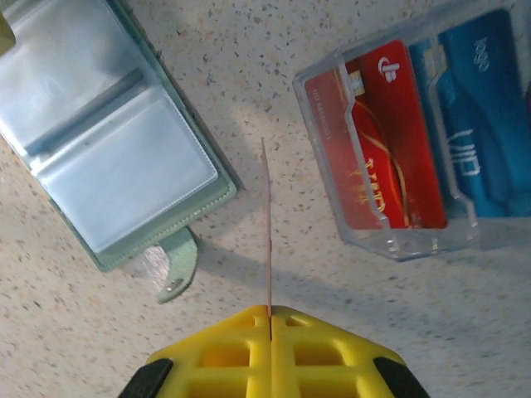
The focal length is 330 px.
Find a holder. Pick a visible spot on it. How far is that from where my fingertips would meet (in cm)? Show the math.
Where the fingertips would meet: pixel (271, 322), depth: about 9.3 cm
Holder: pixel (107, 148), depth: about 18.7 cm
Ahead = object depth - fingertip depth = 18.7 - 9.3 = 9.4 cm
Right of the fingertips: about -9.4 cm
Down from the fingertips: about -6.6 cm
Straight-line distance = sqrt(ahead^2 + right^2 + down^2) = sqrt(9.4^2 + (-9.4)^2 + (-6.6)^2) = 14.8 cm
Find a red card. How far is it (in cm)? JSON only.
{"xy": [373, 141], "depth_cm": 15.9}
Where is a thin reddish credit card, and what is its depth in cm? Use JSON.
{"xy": [266, 224], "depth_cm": 20.2}
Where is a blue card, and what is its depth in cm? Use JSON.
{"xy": [477, 108], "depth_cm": 13.6}
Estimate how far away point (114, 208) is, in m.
0.195
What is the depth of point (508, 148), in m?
0.134
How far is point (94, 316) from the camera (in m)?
0.221
